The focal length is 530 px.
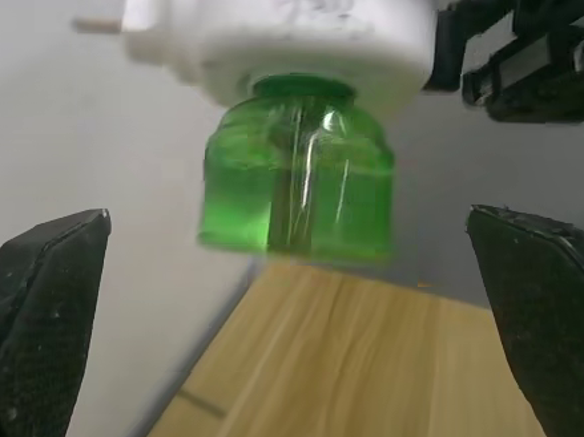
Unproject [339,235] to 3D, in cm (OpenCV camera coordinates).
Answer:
(0.9, 0.3, 10.0)

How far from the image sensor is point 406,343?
521mm

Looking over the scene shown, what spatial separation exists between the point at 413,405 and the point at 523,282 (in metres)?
0.40

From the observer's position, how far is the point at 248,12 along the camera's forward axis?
0.09 metres

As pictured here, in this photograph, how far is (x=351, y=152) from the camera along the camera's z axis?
9.8 cm

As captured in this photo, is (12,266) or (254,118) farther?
(254,118)

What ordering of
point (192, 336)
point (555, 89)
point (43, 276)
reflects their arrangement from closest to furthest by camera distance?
point (43, 276) → point (555, 89) → point (192, 336)

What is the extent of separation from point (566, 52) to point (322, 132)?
2.60 inches

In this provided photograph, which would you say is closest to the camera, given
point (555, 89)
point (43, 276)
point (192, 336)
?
point (43, 276)

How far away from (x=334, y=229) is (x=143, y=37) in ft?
0.18

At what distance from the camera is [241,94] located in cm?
11.1

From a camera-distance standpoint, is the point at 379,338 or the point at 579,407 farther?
the point at 379,338

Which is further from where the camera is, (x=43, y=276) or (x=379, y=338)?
(x=379, y=338)

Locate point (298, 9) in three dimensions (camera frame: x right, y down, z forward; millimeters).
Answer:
(1, -36, 87)

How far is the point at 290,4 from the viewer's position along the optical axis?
0.09m

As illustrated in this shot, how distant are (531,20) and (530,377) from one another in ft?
0.29

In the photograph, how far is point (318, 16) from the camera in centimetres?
8.7

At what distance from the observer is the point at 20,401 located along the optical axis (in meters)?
0.06

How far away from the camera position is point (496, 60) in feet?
0.47

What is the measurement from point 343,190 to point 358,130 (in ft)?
0.04

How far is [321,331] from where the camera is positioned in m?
0.53

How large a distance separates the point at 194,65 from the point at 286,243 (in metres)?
0.04

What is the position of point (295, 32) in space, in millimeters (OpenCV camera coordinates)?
(1, -32, 88)
